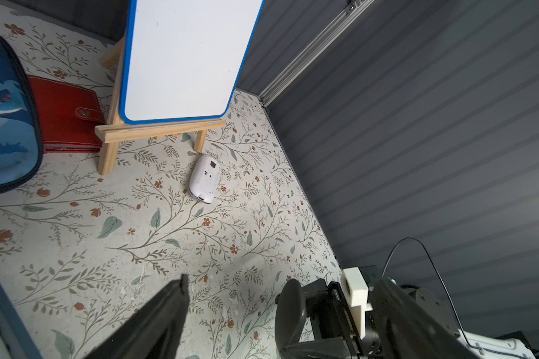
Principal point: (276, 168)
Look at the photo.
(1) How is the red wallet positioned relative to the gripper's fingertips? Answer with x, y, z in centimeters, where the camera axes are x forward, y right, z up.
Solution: 20.3, -29.1, 12.2
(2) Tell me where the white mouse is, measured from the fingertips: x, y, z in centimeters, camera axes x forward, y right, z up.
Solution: 33.4, -14.2, 5.1
